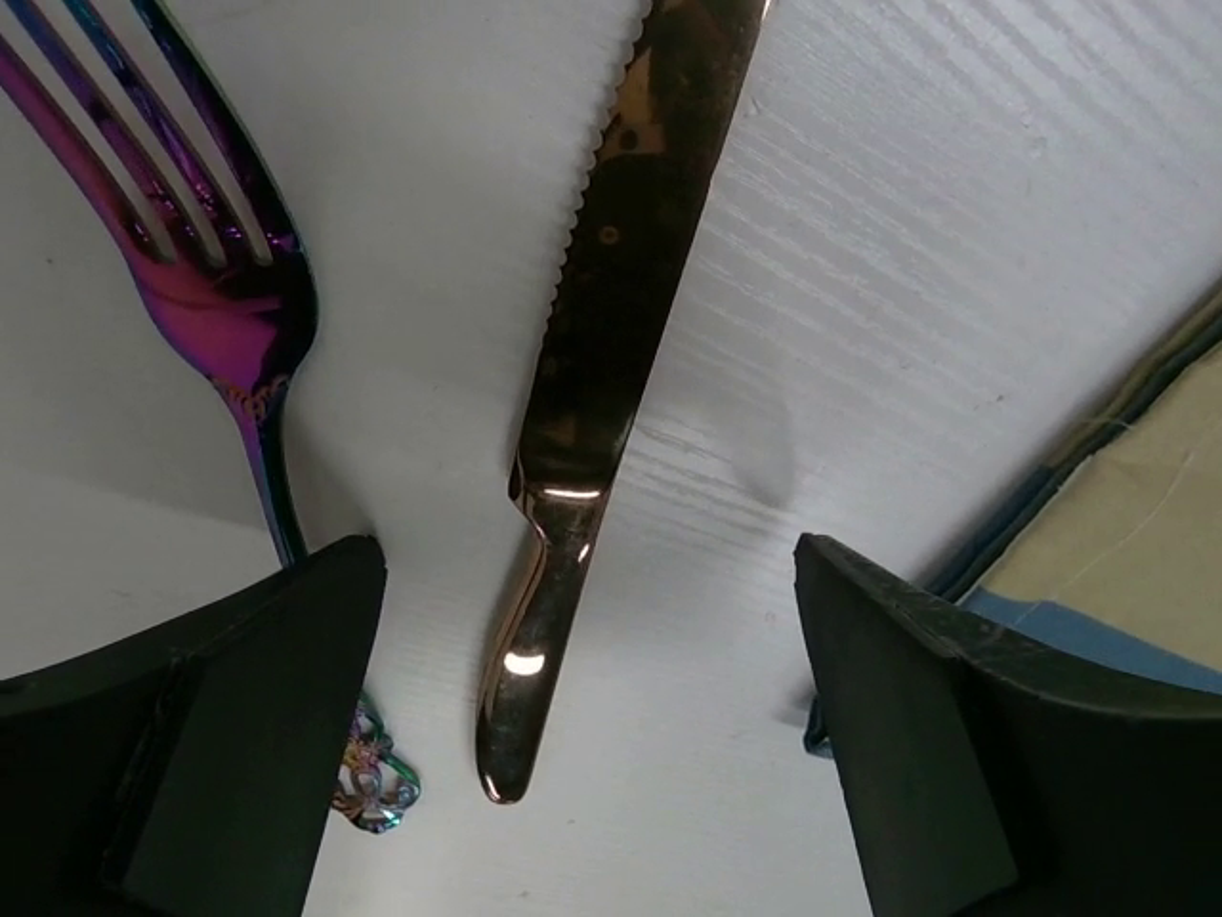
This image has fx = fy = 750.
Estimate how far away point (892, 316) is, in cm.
13.0
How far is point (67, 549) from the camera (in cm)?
14.4
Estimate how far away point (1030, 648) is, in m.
0.087
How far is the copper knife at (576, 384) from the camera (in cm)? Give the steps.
Actual size ≈ 1.9 cm
Edge pixels: (535, 372), (639, 404)
Apparent size = √((639 − 535)² + (404 − 372)²) = 109 px
Distance = focal length × actual size / apparent size = 750 × 1.9 / 109 = 13.1 cm
